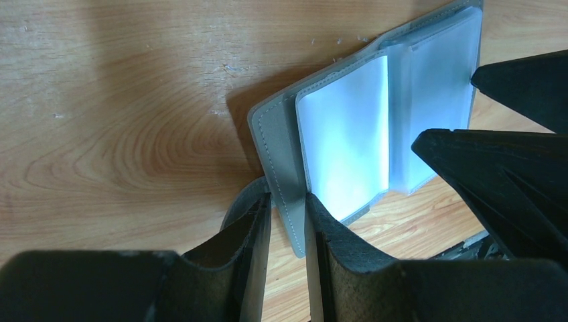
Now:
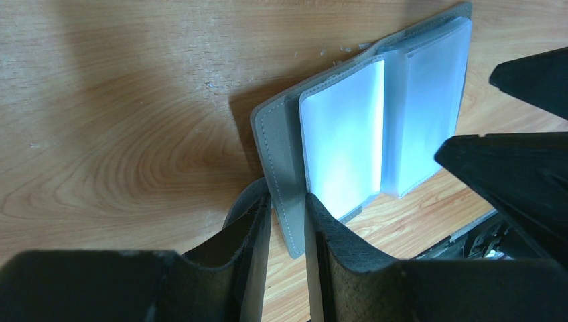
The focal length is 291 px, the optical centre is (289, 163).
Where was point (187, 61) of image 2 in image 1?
[206, 41]
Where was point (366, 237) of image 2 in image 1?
[375, 236]
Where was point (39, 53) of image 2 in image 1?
[68, 25]
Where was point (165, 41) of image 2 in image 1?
[186, 20]
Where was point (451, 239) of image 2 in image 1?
[464, 245]
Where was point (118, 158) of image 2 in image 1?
[136, 134]
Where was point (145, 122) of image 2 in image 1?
[163, 100]
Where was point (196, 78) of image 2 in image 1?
[215, 59]
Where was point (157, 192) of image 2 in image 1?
[172, 171]
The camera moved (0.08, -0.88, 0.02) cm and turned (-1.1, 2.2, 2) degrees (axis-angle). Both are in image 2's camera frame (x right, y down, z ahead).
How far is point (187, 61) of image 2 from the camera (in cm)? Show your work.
In image 1: (206, 41)
Lens distortion: small
Without the rotation = (206, 41) rotated by (1.1, -2.2, -2) degrees = (189, 36)
Parallax in y = 36 - 61 = -25 px
Pixels from centre = 36 - 163 = -127 px
Depth = (focal length · move down - pixels from centre · move ahead) / parallax = (291 · (-0.88) - (-127) · 0.02) / (-25) = (-256.08 - (-2.54)) / (-25) = -253.54 / (-25) = 10.1 cm
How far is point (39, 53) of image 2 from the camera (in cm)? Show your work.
In image 1: (68, 25)
Lens distortion: small
Without the rotation = (68, 25) rotated by (1.1, -2.2, -2) degrees = (43, 22)
Parallax in y = 22 - 53 = -31 px
Pixels from centre = 22 - 163 = -141 px
Depth = (focal length · move down - pixels from centre · move ahead) / parallax = (291 · (-0.88) - (-141) · 0.02) / (-31) = (-256.08 - (-2.82)) / (-31) = -253.26 / (-31) = 8.2 cm
